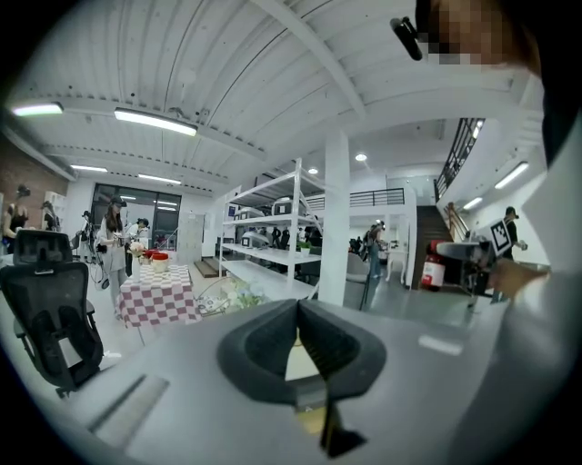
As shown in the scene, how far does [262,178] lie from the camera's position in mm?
7199

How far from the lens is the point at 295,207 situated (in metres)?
1.242

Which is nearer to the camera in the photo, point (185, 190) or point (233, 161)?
point (233, 161)

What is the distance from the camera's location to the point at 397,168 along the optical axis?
5826 mm

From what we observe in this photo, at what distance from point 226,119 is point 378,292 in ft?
13.085

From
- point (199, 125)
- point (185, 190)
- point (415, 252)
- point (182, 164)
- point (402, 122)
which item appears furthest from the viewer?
point (185, 190)

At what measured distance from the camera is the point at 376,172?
6.397 m

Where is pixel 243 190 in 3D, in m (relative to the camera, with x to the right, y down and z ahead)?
(-2.560, -2.120, 6.515)

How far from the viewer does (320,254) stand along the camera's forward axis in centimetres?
180.4

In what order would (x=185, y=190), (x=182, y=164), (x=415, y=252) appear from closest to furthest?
(x=415, y=252) → (x=182, y=164) → (x=185, y=190)

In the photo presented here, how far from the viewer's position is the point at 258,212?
2.254m

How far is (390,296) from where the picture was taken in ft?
6.888

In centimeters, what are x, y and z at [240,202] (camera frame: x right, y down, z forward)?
(-107.0, -58.6, 260.4)

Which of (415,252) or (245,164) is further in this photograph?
(245,164)

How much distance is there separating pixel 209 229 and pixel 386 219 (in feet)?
25.329

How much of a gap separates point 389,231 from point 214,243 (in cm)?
767.9

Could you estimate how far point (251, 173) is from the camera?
123.59 inches

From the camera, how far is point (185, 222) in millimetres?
4125

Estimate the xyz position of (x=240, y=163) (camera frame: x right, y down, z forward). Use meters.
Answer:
(-1.312, -1.678, 3.034)

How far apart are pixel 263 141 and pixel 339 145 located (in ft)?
4.768

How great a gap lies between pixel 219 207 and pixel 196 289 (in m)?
3.497

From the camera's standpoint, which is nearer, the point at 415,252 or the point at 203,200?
the point at 415,252

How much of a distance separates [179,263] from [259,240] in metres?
4.072
